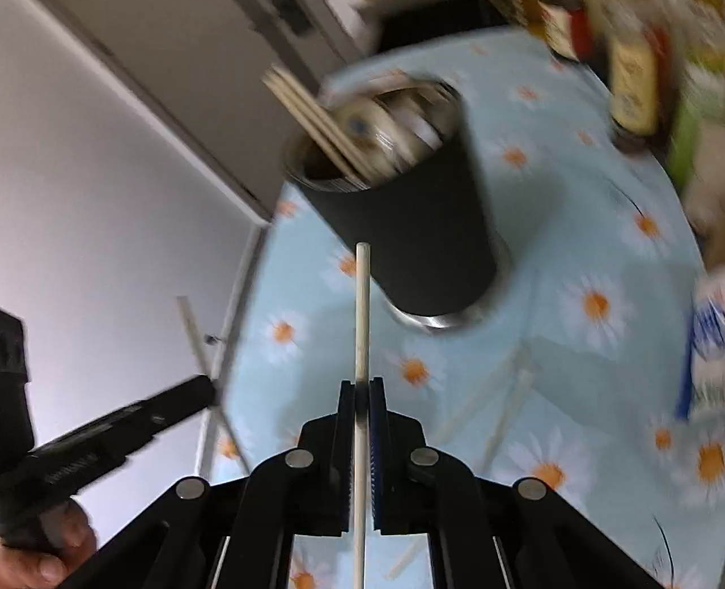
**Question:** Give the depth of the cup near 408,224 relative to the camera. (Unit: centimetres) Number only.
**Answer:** 17.1

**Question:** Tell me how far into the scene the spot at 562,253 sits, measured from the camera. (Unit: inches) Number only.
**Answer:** 10.0

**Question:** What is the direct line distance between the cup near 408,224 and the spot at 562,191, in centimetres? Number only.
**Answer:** 20.6

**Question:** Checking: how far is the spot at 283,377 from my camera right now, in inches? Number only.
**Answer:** 12.6

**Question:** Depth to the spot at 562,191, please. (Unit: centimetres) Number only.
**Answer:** 27.8

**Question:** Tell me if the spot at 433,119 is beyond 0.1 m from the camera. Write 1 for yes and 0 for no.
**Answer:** 1

